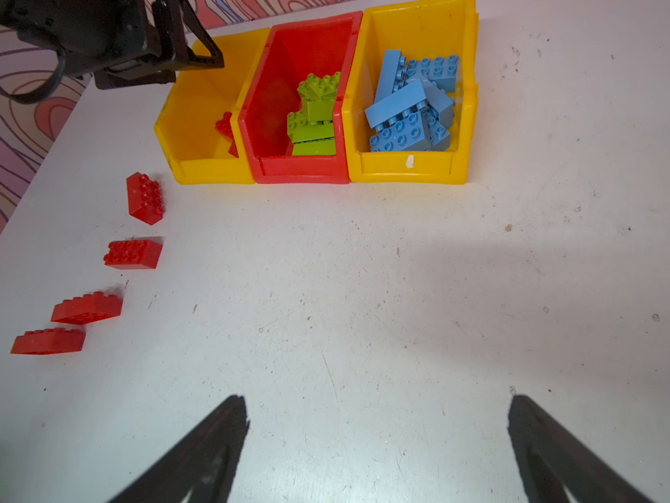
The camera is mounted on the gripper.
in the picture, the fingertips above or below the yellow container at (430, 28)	below
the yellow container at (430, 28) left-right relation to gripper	right
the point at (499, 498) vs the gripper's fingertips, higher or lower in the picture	lower
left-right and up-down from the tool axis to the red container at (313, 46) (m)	left: 0.07, then up: 0.14
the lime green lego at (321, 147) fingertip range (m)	0.28
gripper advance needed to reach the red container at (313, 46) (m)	0.37
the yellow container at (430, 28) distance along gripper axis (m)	0.32
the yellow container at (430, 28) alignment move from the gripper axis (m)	right: 0.07, then up: 0.15
